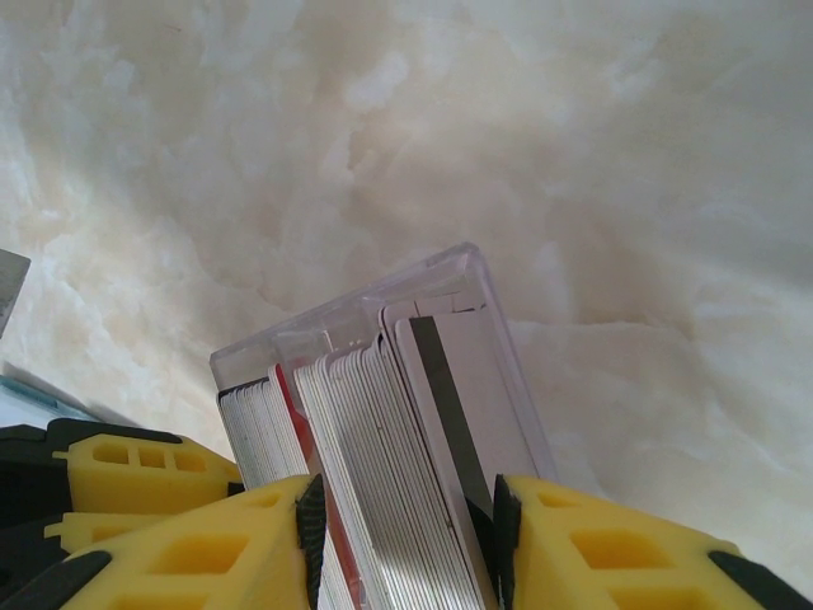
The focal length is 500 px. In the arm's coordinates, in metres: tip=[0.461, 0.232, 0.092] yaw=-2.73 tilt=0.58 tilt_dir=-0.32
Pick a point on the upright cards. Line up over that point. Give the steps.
Upright cards: pixel (381, 483)
Where the gripper would land: (423, 486)
Gap right in the picture ≈ -0.011 m
Gap up in the picture ≈ -0.002 m
Picture right, in the arm's axes = (cos(yaw), sin(yaw)) = (cos(-2.73), sin(-2.73)) = (-0.916, -0.400)
Picture up, in the arm's axes = (-sin(yaw), cos(yaw)) = (0.400, -0.916)
Move = gap right * picture right + gap up * picture up = -0.011 * (-0.916, -0.400) + (-0.002) * (0.400, -0.916) = (0.009, 0.006) m
Goal = tip + move = (0.461, 0.232) + (0.009, 0.006) = (0.470, 0.238) m
Length of the move = sqrt(0.009^2 + 0.006^2) = 0.011 m
Already lined up (within 0.02 m)? 0.011 < 0.02, so yes
